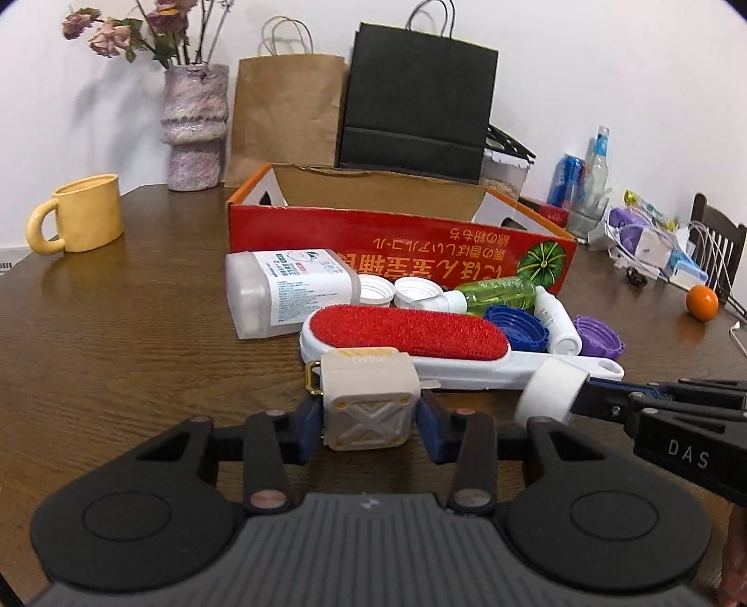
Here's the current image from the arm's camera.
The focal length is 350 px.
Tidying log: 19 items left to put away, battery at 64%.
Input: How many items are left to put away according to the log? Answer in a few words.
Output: 19 items
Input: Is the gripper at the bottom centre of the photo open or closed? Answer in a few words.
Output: Closed on a beige block
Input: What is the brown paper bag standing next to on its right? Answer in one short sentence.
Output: The brown paper bag is next to a black bag.
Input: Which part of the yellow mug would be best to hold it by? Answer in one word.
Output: Handle
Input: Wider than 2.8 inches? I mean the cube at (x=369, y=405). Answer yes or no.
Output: no
